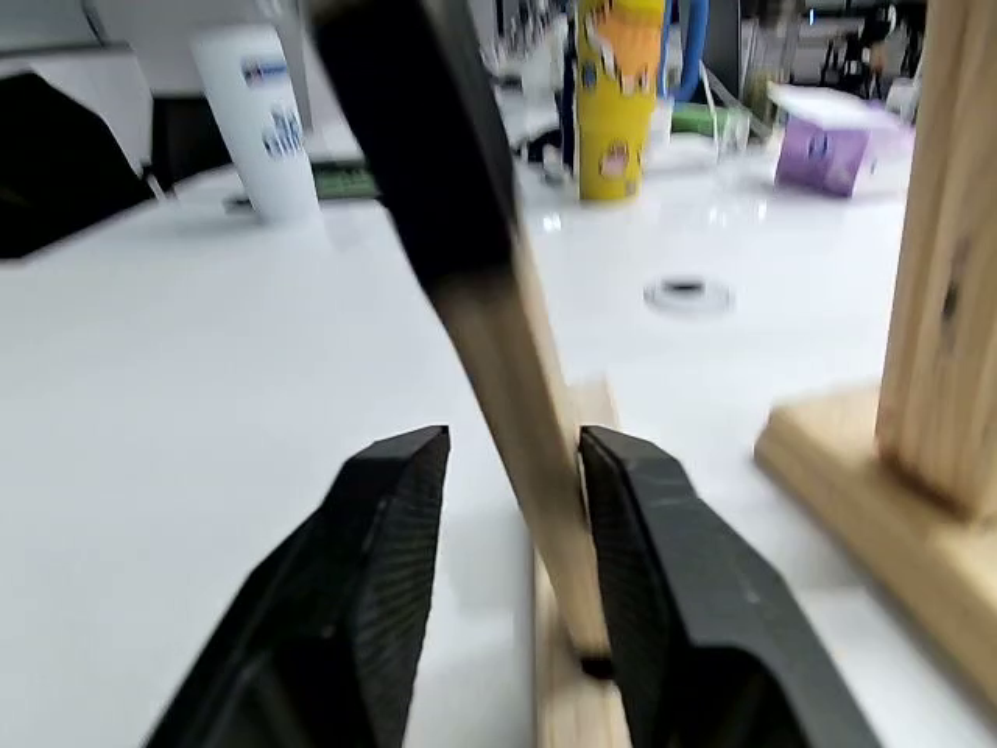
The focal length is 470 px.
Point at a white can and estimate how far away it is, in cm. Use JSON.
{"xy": [240, 61], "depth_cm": 44.0}
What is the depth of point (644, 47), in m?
0.450
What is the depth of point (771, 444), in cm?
18.8
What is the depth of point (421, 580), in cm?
8.6
